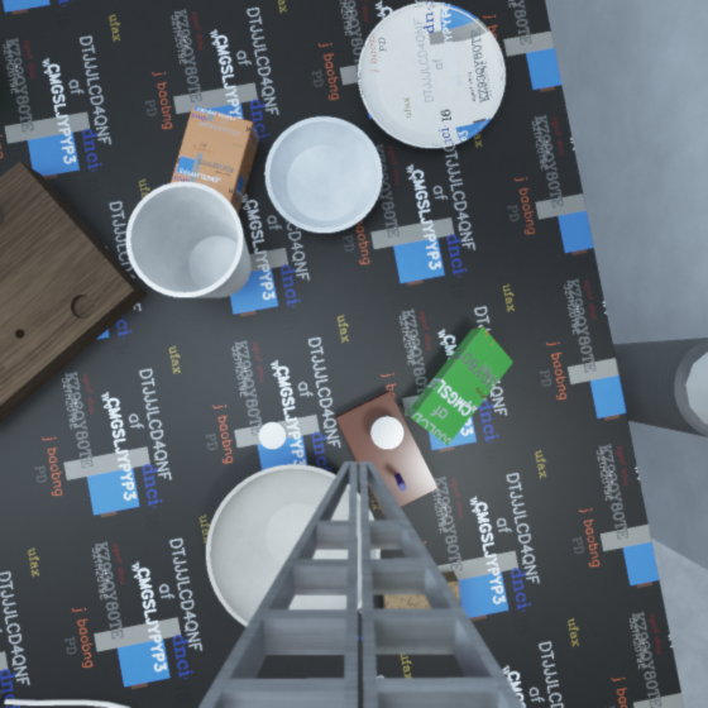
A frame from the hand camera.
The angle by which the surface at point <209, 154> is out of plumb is 90°.
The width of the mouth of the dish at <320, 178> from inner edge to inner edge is 9 centimeters.
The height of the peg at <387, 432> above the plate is 2 centimeters.
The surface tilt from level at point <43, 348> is 0°.
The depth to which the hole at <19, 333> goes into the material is 1 centimeter.
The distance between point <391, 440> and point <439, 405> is 5 centimeters.
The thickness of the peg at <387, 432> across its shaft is 3 centimeters.
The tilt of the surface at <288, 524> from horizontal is 0°.
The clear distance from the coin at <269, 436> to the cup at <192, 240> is 12 centimeters.
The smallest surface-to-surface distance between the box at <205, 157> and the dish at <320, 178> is 2 centimeters.
